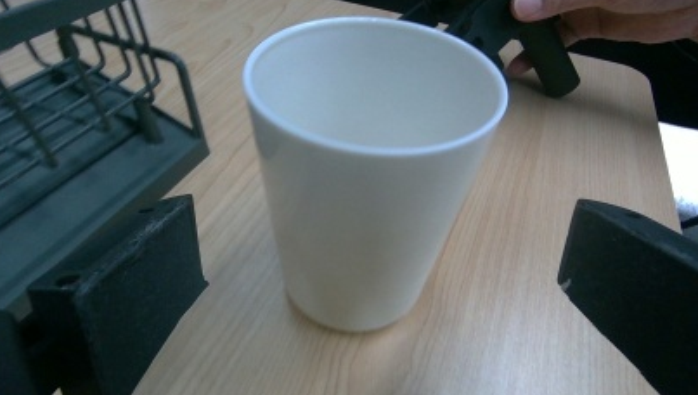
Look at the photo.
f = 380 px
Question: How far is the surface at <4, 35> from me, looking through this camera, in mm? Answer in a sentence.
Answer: From where the picture was taken, the surface at <4, 35> is about 115 mm away.

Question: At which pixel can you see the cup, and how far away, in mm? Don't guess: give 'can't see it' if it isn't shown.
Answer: <371, 165>, 82 mm

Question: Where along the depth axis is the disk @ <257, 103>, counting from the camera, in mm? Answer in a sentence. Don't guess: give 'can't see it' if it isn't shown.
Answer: can't see it

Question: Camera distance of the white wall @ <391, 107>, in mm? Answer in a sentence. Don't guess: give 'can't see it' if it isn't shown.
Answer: can't see it

